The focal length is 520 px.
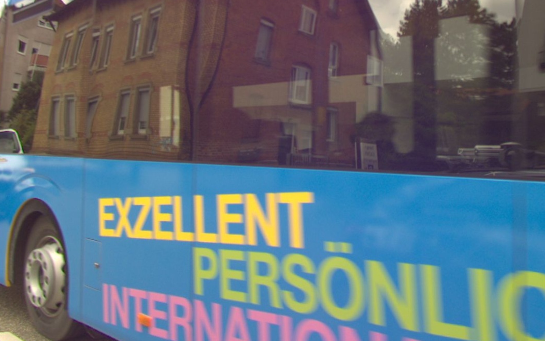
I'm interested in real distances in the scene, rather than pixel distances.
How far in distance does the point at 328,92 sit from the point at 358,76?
0.51 ft

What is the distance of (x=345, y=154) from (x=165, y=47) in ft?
5.37

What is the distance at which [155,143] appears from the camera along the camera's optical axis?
3.21 metres

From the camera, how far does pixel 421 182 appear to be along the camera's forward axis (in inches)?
153

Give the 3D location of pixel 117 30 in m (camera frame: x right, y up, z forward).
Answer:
(-1.26, 1.11, 4.21)

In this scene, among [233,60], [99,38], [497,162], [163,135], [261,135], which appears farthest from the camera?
[99,38]

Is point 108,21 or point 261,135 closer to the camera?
point 261,135

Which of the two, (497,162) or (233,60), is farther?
(233,60)

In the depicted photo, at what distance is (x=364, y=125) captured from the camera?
1.95 metres

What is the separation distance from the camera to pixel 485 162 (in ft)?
6.69

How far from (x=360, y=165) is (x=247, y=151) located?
0.96 meters

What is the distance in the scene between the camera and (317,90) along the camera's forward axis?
2.10 metres

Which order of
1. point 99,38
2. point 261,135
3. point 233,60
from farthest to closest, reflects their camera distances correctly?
point 99,38 > point 233,60 > point 261,135

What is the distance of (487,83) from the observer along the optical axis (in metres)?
1.66

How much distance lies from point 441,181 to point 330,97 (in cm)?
211

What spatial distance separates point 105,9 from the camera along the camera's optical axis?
408cm

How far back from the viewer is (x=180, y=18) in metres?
2.80

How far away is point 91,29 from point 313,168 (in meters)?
2.03

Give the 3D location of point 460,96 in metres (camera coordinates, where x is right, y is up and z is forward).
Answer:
(0.62, 0.24, 1.66)

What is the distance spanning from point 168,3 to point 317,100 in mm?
1207

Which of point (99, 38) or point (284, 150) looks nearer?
point (99, 38)

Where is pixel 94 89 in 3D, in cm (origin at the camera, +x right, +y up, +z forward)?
(-139, 62, 409)

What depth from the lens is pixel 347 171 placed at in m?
3.93
